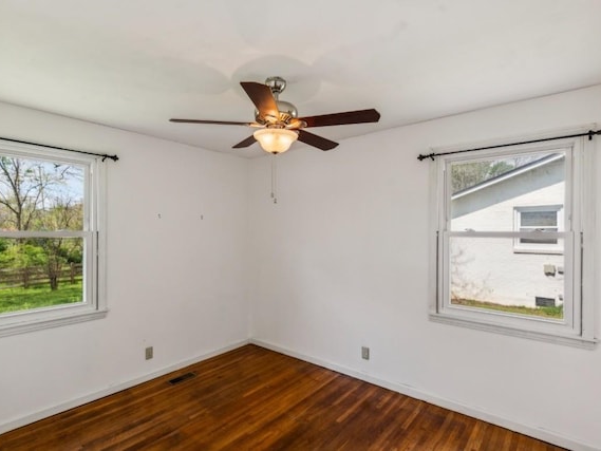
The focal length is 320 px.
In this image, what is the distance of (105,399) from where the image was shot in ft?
9.42

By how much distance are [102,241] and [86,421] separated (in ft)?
4.90

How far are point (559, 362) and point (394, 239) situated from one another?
1.50 metres

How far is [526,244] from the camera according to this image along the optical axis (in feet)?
8.58

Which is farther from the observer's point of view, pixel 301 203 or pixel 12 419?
pixel 301 203

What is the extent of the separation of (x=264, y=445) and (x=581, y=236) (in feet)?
8.82

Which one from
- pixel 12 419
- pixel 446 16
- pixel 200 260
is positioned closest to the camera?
pixel 446 16

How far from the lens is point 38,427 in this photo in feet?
8.03

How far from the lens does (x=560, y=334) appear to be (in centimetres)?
240

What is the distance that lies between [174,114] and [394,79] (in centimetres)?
178

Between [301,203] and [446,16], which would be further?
[301,203]

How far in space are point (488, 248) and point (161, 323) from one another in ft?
10.7

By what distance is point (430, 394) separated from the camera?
2.94m

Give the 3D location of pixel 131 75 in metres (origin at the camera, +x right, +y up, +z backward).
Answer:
(-1.09, 0.96, -2.04)

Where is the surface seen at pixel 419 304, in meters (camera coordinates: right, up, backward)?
(1.09, -0.73, -3.02)

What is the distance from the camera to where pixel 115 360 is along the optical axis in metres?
3.03

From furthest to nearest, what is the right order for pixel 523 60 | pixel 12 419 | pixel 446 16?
pixel 12 419 → pixel 523 60 → pixel 446 16

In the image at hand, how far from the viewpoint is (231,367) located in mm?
3619

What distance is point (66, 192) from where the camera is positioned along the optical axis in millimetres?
2829

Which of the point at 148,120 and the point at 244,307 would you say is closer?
the point at 148,120

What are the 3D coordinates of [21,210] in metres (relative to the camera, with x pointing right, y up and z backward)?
(-2.29, 0.12, -2.58)

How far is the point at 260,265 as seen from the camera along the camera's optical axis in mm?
4335

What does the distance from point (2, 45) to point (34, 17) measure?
423 millimetres
